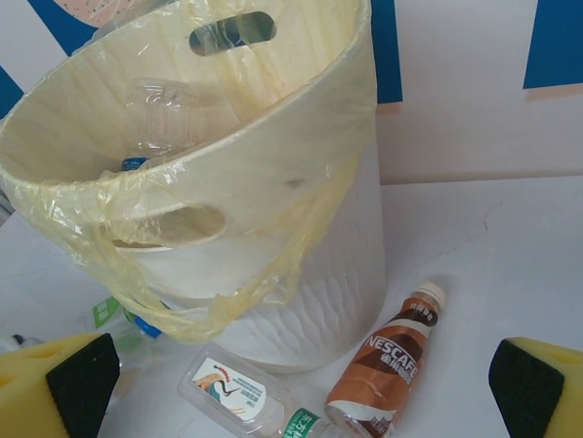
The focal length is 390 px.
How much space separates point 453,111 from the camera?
17.34 inches

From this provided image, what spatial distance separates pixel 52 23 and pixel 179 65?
218 millimetres

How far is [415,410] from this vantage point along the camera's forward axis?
344 mm

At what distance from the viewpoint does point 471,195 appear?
0.485 meters

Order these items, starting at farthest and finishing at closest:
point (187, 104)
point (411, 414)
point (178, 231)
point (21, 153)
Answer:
point (187, 104) → point (411, 414) → point (21, 153) → point (178, 231)

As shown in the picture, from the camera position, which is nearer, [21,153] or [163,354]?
[21,153]

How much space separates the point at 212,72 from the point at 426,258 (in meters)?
0.313

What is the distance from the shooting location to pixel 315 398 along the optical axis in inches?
14.62

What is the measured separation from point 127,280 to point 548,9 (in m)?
0.416

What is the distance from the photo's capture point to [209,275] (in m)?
0.229

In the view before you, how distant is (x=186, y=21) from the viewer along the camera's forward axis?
36.0 centimetres

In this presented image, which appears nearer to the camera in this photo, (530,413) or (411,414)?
(530,413)

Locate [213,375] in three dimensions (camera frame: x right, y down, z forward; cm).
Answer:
(-7.3, 14.6, 35.9)

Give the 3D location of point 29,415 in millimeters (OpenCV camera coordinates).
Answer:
(-46, 35, 68)

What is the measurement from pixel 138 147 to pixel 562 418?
35.7cm

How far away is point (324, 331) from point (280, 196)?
18.0 cm

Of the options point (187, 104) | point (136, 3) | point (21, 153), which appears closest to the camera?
point (21, 153)

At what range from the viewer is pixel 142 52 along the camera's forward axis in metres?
0.361

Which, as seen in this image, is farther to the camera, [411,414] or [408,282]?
[408,282]

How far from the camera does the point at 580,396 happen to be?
0.065 metres

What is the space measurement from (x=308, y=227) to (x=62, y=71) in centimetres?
26.1

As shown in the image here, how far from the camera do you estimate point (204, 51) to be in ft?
1.247

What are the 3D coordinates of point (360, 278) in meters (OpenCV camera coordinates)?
(0.059, 0.050, 0.326)
